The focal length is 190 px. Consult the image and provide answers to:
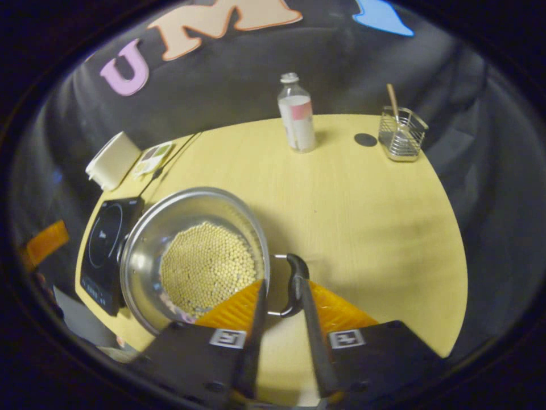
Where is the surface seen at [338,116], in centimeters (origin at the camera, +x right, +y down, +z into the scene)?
(18.4, -29.3, 44.7)

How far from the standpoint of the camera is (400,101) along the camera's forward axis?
336 mm

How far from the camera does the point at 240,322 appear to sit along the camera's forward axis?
0.077 meters

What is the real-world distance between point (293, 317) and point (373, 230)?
0.601 feet

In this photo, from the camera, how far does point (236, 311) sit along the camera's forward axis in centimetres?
9.0

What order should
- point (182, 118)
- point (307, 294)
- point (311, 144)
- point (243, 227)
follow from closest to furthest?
point (307, 294) < point (243, 227) < point (311, 144) < point (182, 118)

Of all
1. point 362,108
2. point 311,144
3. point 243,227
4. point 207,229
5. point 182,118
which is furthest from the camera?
point 182,118

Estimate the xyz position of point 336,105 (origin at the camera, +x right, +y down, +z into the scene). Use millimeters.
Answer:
(175, -323, 426)

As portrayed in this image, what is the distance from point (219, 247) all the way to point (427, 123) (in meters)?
0.672

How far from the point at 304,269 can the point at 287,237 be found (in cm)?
12.2

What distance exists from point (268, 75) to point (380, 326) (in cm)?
53.7

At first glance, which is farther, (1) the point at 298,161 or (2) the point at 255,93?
(2) the point at 255,93

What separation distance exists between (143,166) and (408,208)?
2.463 feet

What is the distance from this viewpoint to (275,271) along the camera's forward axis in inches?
9.61

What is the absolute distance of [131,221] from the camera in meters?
0.295

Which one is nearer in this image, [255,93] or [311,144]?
[311,144]

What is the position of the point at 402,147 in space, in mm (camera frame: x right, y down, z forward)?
(245, -128, 270)

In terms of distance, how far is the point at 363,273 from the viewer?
209 mm

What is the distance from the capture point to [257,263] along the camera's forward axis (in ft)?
0.735

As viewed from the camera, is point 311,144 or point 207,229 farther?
point 311,144

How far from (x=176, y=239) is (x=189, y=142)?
42.9 cm

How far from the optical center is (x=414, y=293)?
0.545 feet

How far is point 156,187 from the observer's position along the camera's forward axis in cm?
44.9
